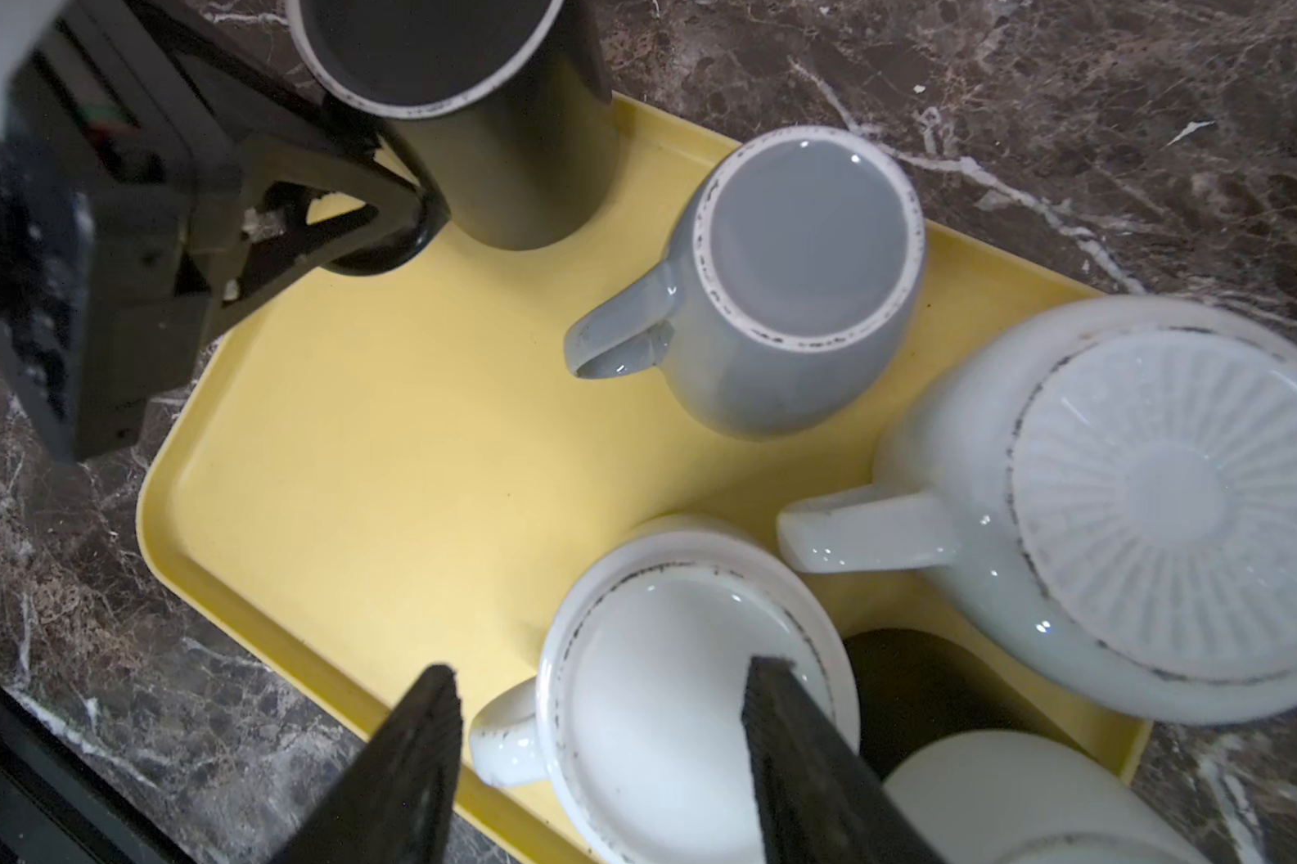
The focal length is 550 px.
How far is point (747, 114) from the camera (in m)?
0.25
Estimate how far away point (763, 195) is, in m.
0.13
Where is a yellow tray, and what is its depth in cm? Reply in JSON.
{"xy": [395, 479], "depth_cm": 24.1}
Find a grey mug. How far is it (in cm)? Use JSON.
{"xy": [766, 315], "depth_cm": 12.8}
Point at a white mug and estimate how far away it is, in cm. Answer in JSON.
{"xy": [1132, 489], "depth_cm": 12.4}
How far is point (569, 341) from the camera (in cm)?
19.4
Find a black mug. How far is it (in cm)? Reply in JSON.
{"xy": [439, 11], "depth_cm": 14.8}
